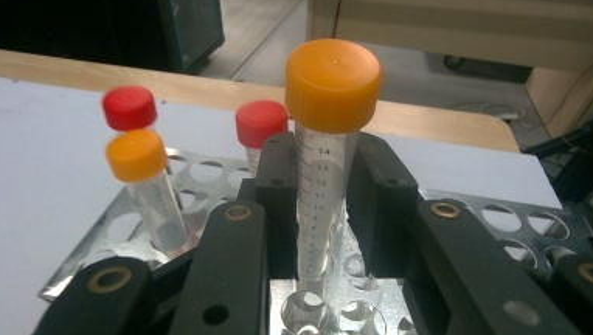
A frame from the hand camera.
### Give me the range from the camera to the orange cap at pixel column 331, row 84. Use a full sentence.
The orange cap at pixel column 331, row 84 sits 60 mm from the camera.

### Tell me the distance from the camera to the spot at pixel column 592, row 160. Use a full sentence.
From the look of it, the spot at pixel column 592, row 160 is 1063 mm from the camera.

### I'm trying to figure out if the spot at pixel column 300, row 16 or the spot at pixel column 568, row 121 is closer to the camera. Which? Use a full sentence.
Between the spot at pixel column 300, row 16 and the spot at pixel column 568, row 121, the one that comes first in depth is the spot at pixel column 568, row 121.

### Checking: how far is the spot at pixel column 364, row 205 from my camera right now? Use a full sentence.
The spot at pixel column 364, row 205 lies at roughly 85 mm from the camera.

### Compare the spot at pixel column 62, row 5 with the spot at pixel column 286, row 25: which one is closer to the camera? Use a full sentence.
Between the spot at pixel column 286, row 25 and the spot at pixel column 62, row 5, the nearer to the camera turns out to be the spot at pixel column 62, row 5.

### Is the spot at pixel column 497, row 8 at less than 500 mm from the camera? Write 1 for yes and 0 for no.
0

